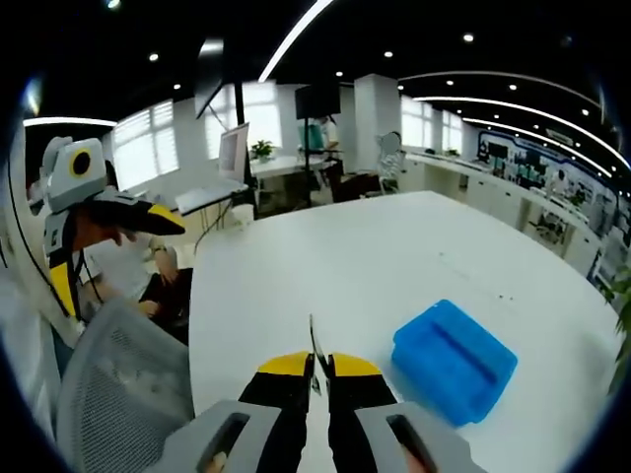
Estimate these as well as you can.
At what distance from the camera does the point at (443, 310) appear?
27.2 cm.

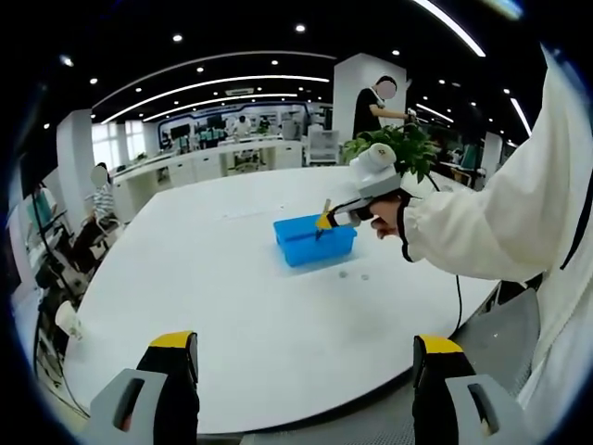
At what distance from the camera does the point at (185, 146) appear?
414.6 cm.

